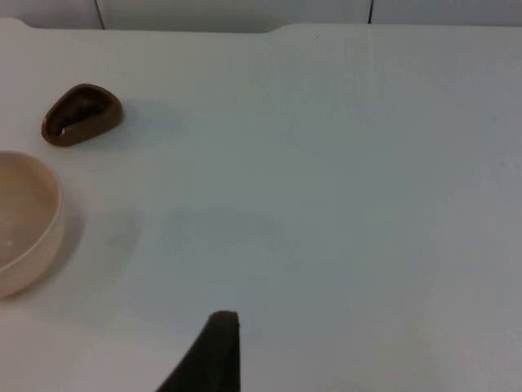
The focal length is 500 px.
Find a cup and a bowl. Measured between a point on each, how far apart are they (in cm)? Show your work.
Cup: at (81, 114), depth ≈ 57.7 cm
Bowl: at (24, 221), depth ≈ 49.6 cm
Offset across the image ≈ 12.4 cm
Depth offset = 57.7 - 49.6 = 8.1 cm
Distance = sqrt(offset across the image^2 + depth offset^2) = sqrt(12.4^2 + 8.1^2) = 14.8 cm
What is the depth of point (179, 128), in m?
0.58
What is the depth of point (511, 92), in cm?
60.5
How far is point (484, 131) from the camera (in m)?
0.56
